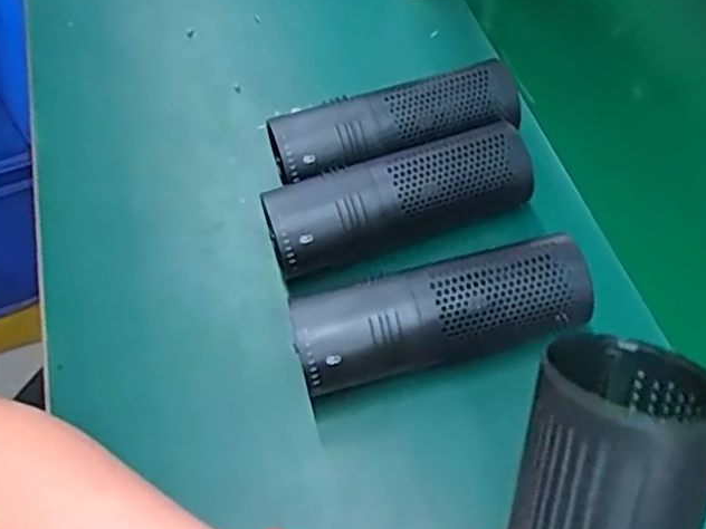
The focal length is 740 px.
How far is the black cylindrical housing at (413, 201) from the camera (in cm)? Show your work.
Opposite edges: (270, 237), (530, 158)
Physical span ~ 16.6 cm
Apparent span = sqrt((530 - 270)**2 + (237 - 158)**2) = 272 px
Distance from the camera = focal length * physical span / apparent span = 740 * 16.6 / 272 = 45.2 cm
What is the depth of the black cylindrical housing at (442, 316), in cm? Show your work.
Opposite edges: (297, 351), (589, 275)
Physical span ~ 16.5 cm
Apparent span = sqrt((589 - 297)**2 + (351 - 275)**2) = 302 px
Distance from the camera = focal length * physical span / apparent span = 740 * 16.5 / 302 = 40.4 cm
